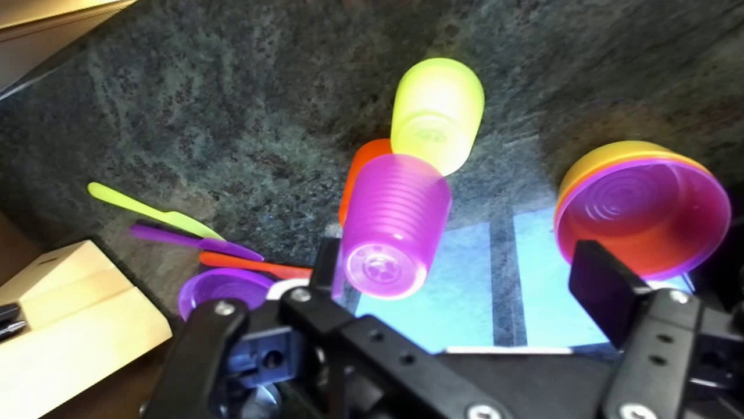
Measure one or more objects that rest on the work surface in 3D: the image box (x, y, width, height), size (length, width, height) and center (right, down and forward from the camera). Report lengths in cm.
yellow plastic cup: [391, 58, 94, 117]; [6.6, 5.3, 8.4]; [5.1, -8.0, 32.8] cm
yellow plastic bowl: [556, 140, 154, 69]; [10.2, 3.1, 4.8]; [19.7, -4.3, 33.9] cm

